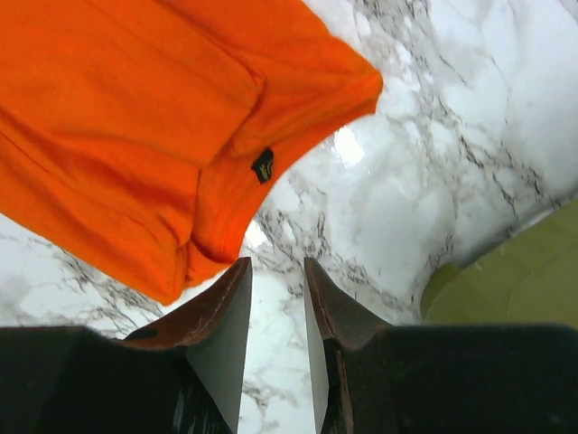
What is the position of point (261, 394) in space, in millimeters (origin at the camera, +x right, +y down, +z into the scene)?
(-29, 169, 339)

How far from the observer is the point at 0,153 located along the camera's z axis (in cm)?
21.3

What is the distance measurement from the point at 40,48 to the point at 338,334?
21.4 centimetres

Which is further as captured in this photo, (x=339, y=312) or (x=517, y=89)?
(x=517, y=89)

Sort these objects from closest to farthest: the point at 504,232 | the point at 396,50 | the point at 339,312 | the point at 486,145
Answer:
the point at 339,312, the point at 396,50, the point at 486,145, the point at 504,232

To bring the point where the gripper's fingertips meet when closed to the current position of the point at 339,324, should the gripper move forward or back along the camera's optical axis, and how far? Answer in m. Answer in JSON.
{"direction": "back", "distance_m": 0.068}

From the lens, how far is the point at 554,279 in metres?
0.204

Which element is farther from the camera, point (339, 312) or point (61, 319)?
point (61, 319)

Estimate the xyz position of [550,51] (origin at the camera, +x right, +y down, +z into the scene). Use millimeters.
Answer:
(161, -104, 218)

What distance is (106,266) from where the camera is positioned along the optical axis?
0.245 m

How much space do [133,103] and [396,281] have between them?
22.9 cm

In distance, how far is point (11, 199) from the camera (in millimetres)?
226

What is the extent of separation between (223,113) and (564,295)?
215 millimetres

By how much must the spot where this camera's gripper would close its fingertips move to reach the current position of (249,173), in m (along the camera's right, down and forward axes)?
(-0.021, -0.049, 0.079)

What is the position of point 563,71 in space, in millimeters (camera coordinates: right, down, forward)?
(173, -94, 224)

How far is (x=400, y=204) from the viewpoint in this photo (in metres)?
0.258

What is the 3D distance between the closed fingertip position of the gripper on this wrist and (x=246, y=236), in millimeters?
113

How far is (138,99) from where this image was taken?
0.653 feet

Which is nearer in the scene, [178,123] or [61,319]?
[178,123]

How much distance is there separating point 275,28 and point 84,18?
0.099 m

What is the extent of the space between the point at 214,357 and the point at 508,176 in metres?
0.256

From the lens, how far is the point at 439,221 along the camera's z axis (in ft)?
0.876

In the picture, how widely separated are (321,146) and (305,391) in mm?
240

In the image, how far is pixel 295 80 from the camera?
0.193 meters

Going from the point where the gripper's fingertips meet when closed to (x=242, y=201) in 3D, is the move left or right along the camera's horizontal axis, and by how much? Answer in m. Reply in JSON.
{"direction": "left", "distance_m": 0.027}

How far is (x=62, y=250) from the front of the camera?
0.828 ft

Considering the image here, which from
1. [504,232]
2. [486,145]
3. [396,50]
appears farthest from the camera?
[504,232]
